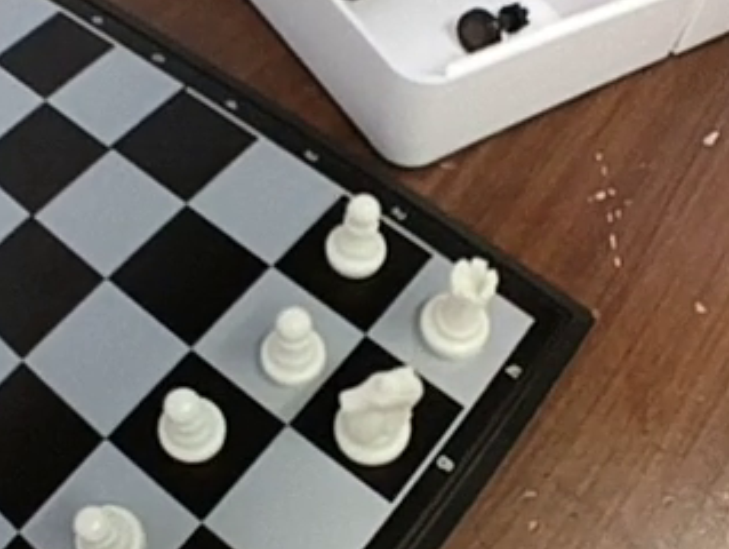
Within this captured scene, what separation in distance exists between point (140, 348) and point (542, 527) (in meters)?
0.114

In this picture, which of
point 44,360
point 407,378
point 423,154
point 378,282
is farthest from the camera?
point 423,154

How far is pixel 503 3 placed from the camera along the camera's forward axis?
288 millimetres

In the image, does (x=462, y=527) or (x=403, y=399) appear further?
(x=462, y=527)

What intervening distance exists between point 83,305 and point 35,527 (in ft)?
0.196

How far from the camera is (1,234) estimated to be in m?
0.202

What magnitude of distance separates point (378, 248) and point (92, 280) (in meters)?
0.077

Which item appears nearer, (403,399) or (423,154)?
(403,399)

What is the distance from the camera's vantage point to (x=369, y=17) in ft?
0.903

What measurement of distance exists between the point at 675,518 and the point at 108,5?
24.8 centimetres

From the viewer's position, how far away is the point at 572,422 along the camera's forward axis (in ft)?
0.683

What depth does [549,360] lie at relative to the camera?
0.200 metres

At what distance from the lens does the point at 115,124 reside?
22.5cm

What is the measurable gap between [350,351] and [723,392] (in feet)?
0.384

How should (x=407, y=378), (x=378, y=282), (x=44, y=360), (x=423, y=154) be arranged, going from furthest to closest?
(x=423, y=154) > (x=378, y=282) > (x=44, y=360) > (x=407, y=378)

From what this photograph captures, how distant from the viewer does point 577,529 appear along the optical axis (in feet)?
0.632

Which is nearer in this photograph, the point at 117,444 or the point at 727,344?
the point at 117,444

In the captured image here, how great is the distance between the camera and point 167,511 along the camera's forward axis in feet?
0.555

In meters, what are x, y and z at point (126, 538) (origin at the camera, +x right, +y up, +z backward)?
(-0.053, -0.059, -0.161)

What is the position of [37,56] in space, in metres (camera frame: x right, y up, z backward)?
(-0.110, 0.074, -0.237)

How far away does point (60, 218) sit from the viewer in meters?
0.206

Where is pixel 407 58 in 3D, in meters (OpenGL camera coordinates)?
(0.016, 0.077, -0.266)

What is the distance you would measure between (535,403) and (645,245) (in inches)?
3.15
